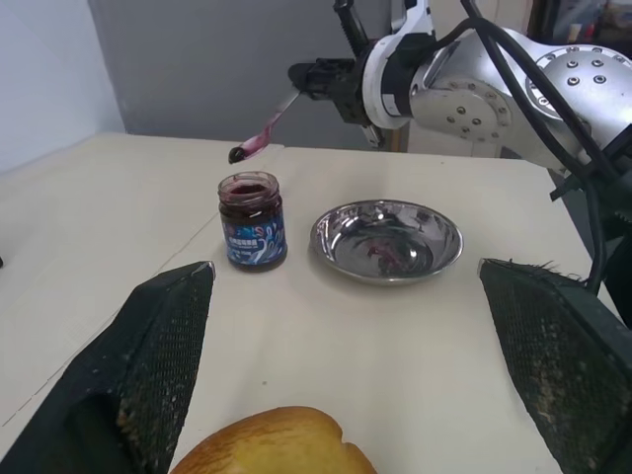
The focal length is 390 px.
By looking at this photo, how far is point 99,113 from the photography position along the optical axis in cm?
75.8

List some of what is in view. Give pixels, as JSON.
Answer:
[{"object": "spoon", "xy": [259, 137]}]

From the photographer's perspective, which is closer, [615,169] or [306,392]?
[615,169]

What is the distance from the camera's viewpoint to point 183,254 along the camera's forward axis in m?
0.40

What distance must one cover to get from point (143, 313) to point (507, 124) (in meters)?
0.22

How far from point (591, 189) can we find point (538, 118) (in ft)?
0.15

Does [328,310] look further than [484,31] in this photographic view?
Yes

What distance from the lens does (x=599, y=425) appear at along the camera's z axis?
0.06 m

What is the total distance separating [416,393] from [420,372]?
0.02 m

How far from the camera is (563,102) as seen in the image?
18.2 cm

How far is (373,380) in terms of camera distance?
10.07 inches

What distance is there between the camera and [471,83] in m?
0.22

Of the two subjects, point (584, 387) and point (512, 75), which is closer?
point (584, 387)

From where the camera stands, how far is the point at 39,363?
0.927 ft

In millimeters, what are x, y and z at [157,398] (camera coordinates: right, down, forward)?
(-27, 27, 66)

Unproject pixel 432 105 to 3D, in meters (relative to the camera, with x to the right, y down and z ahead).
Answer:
(0.073, -0.086, 0.246)

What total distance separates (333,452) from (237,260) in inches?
7.79

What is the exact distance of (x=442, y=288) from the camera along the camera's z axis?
33.2 cm
